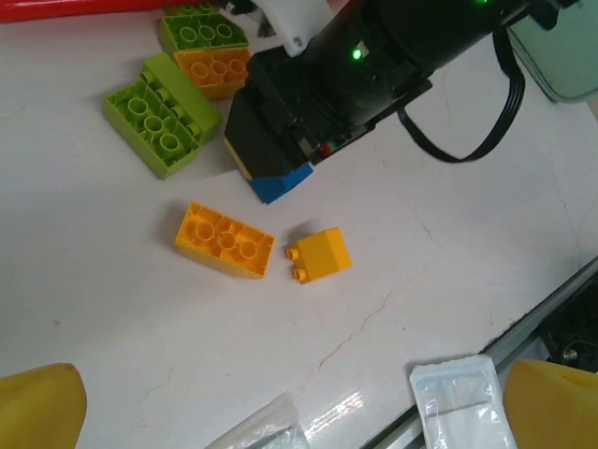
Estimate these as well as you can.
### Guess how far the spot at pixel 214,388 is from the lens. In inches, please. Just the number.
10.6

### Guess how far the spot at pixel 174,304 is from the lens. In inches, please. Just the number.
10.7

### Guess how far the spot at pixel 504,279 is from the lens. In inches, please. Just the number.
16.9

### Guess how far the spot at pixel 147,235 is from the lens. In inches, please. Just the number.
11.0

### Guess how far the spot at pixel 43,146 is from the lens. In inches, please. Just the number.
10.5

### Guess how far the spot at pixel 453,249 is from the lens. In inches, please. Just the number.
16.1

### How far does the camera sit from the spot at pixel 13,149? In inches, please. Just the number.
10.1

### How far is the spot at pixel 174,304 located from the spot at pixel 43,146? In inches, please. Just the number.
5.2

